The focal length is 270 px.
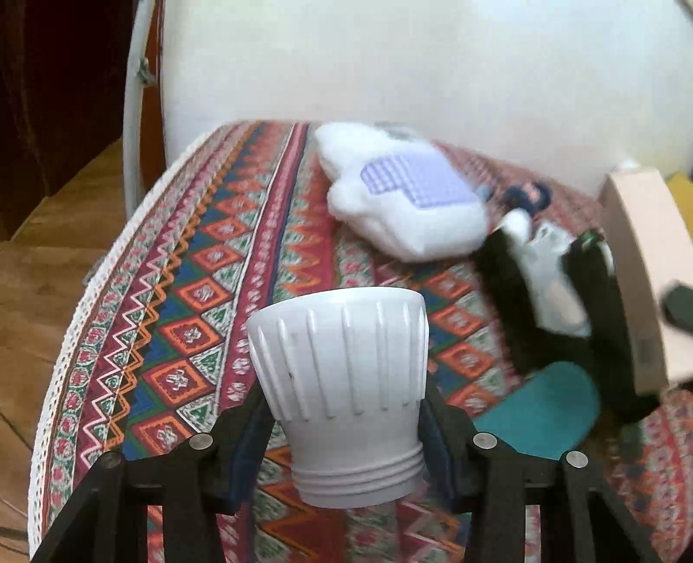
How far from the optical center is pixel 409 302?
0.09m

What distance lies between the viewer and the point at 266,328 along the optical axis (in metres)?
0.08

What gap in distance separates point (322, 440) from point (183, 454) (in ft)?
0.15

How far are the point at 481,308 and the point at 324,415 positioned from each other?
19.3 cm

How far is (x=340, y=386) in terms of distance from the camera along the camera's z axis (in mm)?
80

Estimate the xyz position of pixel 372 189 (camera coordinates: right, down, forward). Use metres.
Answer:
(0.022, -0.080, 0.203)

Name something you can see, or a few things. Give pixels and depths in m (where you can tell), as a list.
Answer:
- patterned tablecloth [191, 295]
- white ribbed plastic cap [342, 381]: 0.080 m

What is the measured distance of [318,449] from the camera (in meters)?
0.08

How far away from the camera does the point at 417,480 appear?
81 mm

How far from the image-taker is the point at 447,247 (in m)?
0.21

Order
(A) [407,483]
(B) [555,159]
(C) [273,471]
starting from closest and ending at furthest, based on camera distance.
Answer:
(A) [407,483], (C) [273,471], (B) [555,159]

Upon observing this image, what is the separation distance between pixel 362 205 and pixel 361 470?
0.18 metres

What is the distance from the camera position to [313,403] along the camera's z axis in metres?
0.08

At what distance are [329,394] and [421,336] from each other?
3.9 centimetres

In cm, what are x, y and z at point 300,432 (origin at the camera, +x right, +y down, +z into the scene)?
(-1.5, 5.0, 8.3)

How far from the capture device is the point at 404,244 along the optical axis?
0.20 metres

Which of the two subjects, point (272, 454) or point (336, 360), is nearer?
point (336, 360)

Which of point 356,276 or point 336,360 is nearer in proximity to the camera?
point 336,360
